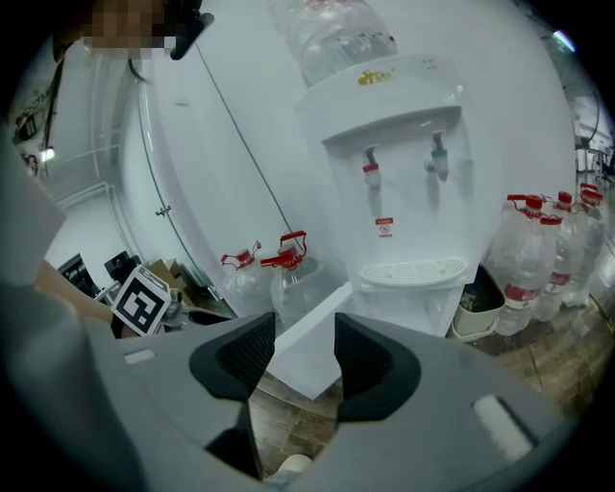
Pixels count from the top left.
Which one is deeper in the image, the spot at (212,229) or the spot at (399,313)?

The spot at (212,229)

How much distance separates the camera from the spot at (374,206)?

About 26.5 centimetres

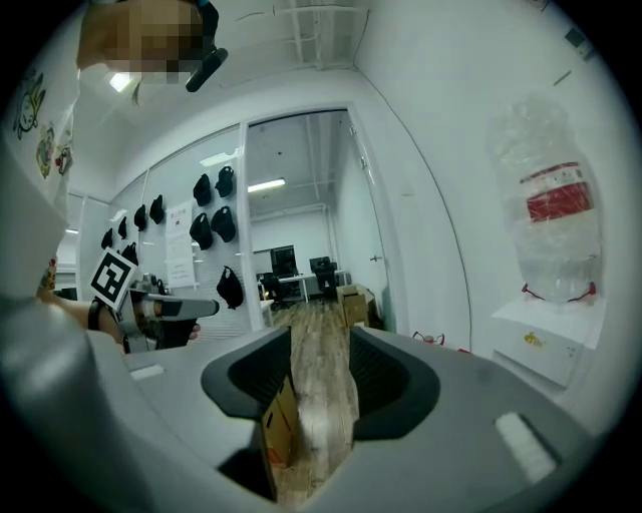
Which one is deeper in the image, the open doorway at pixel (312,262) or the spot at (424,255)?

The open doorway at pixel (312,262)

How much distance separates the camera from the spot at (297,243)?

About 417.6 centimetres

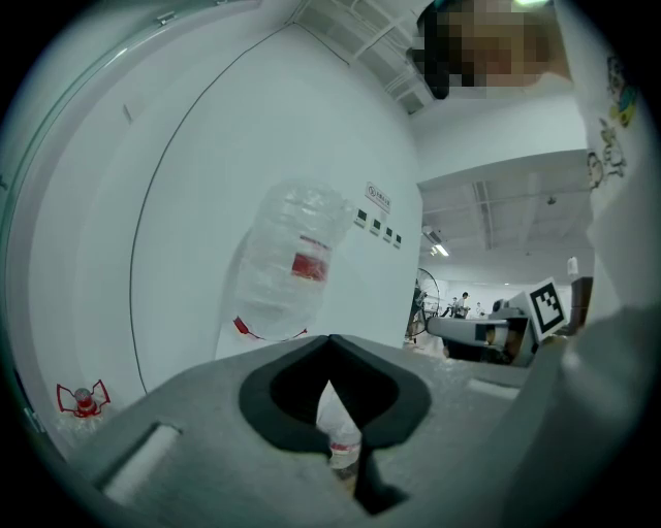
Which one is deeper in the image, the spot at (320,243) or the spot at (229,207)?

The spot at (229,207)

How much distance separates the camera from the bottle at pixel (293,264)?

About 36.4 centimetres

